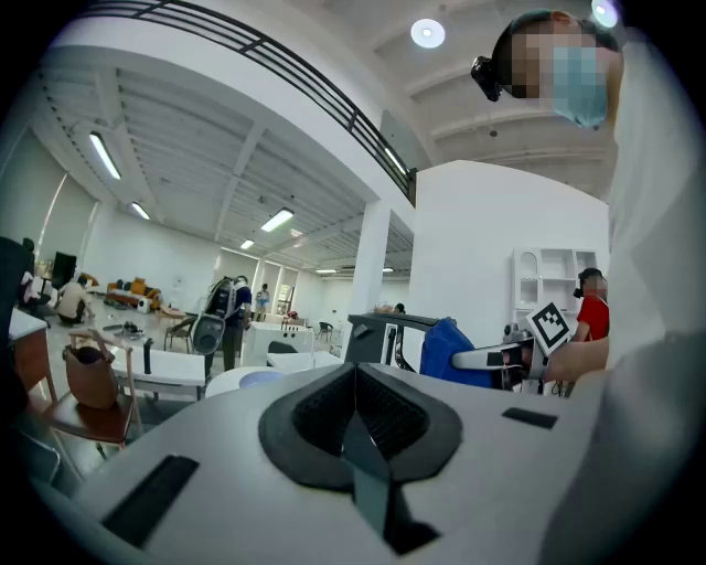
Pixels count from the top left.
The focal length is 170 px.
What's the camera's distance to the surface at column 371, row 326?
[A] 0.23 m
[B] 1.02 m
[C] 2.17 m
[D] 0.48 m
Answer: B
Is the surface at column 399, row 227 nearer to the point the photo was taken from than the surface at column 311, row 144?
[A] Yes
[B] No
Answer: B
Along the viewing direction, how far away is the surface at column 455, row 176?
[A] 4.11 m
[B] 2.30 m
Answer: B
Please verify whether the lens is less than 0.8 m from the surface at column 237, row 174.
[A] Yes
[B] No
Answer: B
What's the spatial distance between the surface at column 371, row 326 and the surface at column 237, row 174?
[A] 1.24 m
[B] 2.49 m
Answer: B
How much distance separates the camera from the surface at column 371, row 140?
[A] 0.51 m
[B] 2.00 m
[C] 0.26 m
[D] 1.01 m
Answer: B
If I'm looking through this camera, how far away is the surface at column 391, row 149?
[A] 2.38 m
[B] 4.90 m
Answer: A
